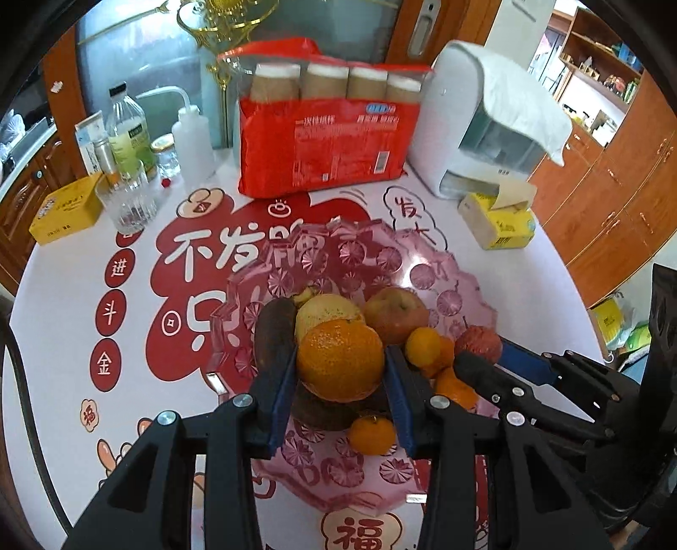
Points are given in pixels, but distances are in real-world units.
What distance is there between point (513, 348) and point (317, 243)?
20.2 centimetres

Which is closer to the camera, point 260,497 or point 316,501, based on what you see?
point 316,501

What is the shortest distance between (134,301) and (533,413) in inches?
14.67

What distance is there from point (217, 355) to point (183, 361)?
88 mm

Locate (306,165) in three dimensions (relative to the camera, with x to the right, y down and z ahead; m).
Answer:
(-0.042, -0.168, 0.332)

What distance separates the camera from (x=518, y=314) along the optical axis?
336 millimetres

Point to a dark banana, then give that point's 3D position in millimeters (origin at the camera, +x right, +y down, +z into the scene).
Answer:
(275, 334), at (-49, 39, 203)

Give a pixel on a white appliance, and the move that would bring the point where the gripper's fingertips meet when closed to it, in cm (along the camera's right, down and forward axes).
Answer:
(478, 127), offset (21.5, -27.6, 16.6)

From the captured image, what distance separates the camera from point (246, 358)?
0.196m

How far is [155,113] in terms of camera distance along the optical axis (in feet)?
0.929

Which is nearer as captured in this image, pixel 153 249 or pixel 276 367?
pixel 276 367

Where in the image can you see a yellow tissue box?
(499, 224)

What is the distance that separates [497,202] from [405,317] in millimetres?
289

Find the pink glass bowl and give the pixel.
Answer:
[423,271]

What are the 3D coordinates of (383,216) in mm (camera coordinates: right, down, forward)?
(71, -108, 383)

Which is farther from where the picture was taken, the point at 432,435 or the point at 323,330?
the point at 323,330

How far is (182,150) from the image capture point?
305mm

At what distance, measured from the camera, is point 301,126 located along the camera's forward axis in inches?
10.88

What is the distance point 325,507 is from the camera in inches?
5.12

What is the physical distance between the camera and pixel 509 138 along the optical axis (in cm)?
32.3

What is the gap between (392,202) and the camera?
406mm
